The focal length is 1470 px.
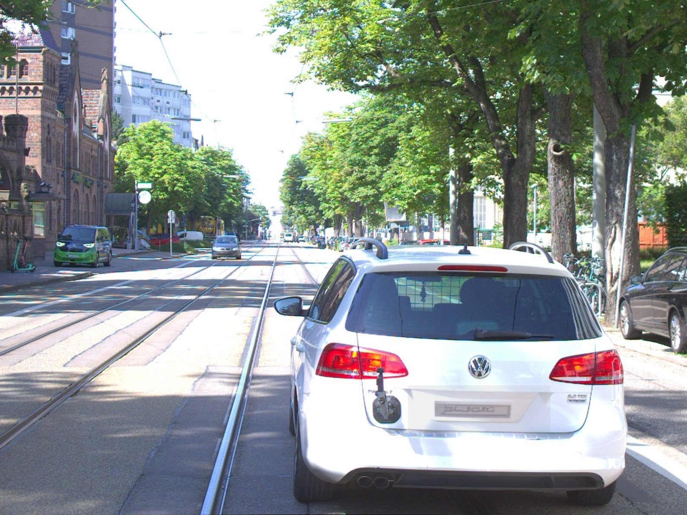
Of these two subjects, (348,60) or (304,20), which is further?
(304,20)

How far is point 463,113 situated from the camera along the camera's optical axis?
47485mm

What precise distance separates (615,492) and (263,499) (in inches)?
93.3

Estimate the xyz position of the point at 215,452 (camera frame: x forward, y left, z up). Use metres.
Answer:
(10.05, 0.87, -1.32)

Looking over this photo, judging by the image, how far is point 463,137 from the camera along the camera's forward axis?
169 ft

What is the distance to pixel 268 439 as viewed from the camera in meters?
10.7

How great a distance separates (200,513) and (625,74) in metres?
18.5

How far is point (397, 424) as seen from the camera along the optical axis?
679 cm

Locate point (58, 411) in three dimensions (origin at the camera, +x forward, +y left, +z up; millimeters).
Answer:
(12116, 2353, -1268)

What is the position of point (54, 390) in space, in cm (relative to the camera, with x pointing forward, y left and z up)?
(1357, 267, -122)

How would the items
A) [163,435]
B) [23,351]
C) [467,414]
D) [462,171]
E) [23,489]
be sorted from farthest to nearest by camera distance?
[462,171] → [23,351] → [163,435] → [23,489] → [467,414]

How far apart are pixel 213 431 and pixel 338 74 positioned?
119 feet

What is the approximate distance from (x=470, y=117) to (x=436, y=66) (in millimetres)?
2108

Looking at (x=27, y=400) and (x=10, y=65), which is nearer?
(x=27, y=400)

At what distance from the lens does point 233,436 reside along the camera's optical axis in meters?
10.9

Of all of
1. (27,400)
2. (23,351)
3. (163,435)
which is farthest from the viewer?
(23,351)

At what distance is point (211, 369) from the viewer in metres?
15.8

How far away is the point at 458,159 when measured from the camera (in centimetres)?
4694

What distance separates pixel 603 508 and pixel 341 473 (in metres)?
1.24

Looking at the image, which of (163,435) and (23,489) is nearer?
(23,489)

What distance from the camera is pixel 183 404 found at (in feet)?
41.7

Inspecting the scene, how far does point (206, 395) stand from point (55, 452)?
3.53 metres

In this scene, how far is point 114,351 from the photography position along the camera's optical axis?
59.0 feet
